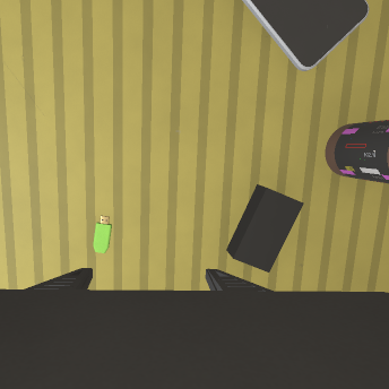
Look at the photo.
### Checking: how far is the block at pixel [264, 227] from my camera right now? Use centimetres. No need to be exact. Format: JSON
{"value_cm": 30}

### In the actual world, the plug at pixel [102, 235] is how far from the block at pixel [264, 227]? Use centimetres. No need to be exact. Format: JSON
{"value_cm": 14}

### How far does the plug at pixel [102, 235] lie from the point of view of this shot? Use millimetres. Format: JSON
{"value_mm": 293}

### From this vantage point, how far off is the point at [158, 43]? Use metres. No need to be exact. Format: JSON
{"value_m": 0.28}

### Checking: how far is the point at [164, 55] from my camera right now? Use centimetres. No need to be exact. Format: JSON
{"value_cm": 29}

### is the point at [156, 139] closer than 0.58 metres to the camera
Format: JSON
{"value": true}

